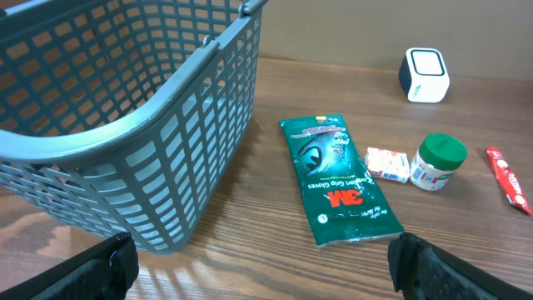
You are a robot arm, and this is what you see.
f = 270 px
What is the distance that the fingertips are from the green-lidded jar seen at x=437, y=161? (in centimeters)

43.3 centimeters

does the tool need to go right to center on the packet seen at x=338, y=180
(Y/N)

Y

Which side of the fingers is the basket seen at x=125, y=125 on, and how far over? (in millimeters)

left 92 millimeters

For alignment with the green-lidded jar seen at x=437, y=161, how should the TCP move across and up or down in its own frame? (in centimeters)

right 27.3 centimeters, then down 13.2 centimeters

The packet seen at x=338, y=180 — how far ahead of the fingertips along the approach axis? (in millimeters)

334 millimeters

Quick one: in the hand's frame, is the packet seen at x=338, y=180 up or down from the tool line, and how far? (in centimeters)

down 18.4 centimeters

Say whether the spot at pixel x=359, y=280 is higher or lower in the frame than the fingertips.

lower

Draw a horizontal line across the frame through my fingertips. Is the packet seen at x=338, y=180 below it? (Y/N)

N

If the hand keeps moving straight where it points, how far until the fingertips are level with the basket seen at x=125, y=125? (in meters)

0.095 meters

